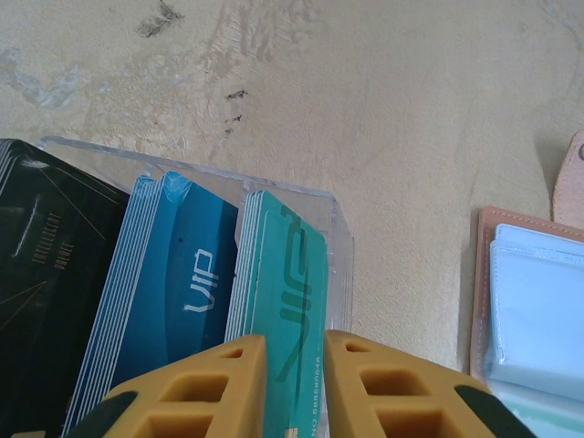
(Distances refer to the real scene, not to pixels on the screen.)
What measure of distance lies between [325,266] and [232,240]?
42mm

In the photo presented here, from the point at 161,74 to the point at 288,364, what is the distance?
174 millimetres

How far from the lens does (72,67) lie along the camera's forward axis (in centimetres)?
20.2

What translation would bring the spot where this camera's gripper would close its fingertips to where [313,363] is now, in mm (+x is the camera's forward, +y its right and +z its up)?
(37, 8, -20)

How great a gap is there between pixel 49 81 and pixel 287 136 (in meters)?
0.137

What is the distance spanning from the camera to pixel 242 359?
0.247 ft

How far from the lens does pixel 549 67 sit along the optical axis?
23.0 cm

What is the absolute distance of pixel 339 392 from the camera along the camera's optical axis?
0.064 meters

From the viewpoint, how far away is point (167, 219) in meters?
0.112

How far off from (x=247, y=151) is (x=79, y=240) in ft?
0.333

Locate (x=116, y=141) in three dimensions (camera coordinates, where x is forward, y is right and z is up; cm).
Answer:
(18.7, -9.1, 4.0)

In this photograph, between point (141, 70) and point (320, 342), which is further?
point (141, 70)

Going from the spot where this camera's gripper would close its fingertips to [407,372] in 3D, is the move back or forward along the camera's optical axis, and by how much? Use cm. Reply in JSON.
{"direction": "back", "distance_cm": 2.4}

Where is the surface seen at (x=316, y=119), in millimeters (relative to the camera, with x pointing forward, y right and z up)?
(201, 16, 55)

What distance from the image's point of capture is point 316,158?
192 mm

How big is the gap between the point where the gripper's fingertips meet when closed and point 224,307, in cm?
3.7

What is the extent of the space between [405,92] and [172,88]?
0.137 meters

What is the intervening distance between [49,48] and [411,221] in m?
0.227

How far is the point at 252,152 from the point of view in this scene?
7.49 inches

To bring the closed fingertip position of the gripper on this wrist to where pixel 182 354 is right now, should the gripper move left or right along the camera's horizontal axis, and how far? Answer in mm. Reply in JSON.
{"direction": "left", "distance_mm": 33}

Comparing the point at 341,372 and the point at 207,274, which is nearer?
the point at 341,372

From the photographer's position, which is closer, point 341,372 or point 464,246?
point 341,372

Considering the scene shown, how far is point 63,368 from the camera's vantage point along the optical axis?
0.100m

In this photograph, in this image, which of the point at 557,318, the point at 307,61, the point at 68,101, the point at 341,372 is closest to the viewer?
the point at 341,372

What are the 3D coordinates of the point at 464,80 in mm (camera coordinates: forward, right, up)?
(221, 110, 85)

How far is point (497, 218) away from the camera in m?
0.184

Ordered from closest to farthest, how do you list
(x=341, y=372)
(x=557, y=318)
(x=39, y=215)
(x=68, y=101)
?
1. (x=341, y=372)
2. (x=39, y=215)
3. (x=557, y=318)
4. (x=68, y=101)
